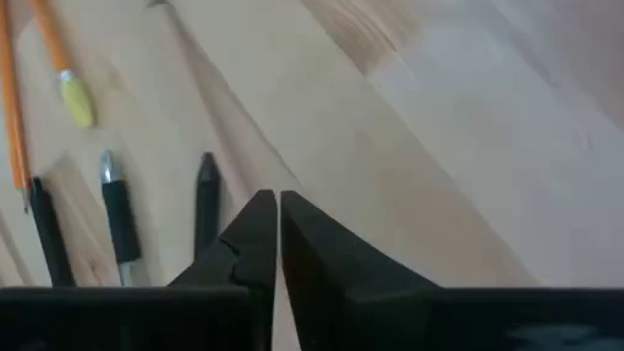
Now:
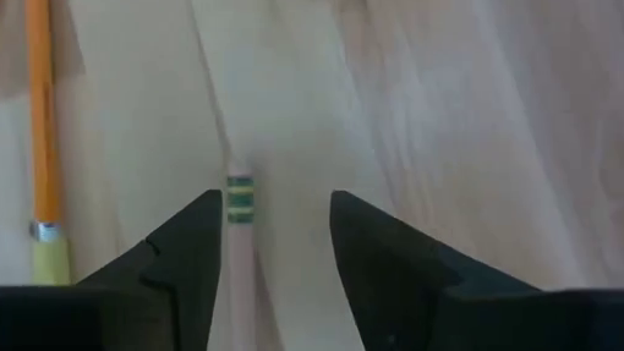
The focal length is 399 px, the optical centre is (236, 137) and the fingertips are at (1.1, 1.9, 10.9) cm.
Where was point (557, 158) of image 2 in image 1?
out of view
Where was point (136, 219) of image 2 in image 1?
[113, 50]
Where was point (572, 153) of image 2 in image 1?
out of view
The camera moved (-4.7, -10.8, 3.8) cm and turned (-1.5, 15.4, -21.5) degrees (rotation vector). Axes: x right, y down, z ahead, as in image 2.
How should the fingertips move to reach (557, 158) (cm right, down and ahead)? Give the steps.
In image 1: out of view, so can't triangulate
Estimated depth ~ 11.3 cm
Right of the camera = (x - centre x) * depth / focal length = (557 - 236) * 11.3 / 399 = 9.1 cm
Down from the camera = (y - centre y) * depth / focal length = (158 - 137) * 11.3 / 399 = 0.6 cm
From the fingertips = (right, down, depth) - fingertips = (9.1, 0.6, 11.3) - (1.1, 1.9, 10.9) = (8.0, -1.3, 0.4) cm
Between the fingers? no
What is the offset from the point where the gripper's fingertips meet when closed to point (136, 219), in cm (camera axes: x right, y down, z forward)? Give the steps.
In image 1: (113, 50)
Lens distortion: small
Corrected for the turn = (113, 50) rotated by (1.5, -15.4, 21.5) degrees = (33, -37)
Disparity in y = -37 - 219 = -256 px
Pixels from centre = -37 - 137 = -174 px
Depth = (focal length * move down - pixels from centre * move ahead) / disparity = (399 * (-10.8) - (-174) * 3.8) / (-256) = (-4309.2 - (-661.2)) / (-256) = -3648 / (-256) = 14.2 cm
Right of the camera = (x - centre x) * depth / focal length = (136 - 236) * 14.2 / 399 = -3.6 cm
Down from the camera = (y - centre y) * depth / focal length = (219 - 137) * 14.2 / 399 = 2.9 cm
From the fingertips = (right, down, depth) - fingertips = (-3.6, 2.9, 14.2) - (1.1, 1.9, 10.9) = (-4.7, 1.0, 3.3) cm
Between the fingers? no
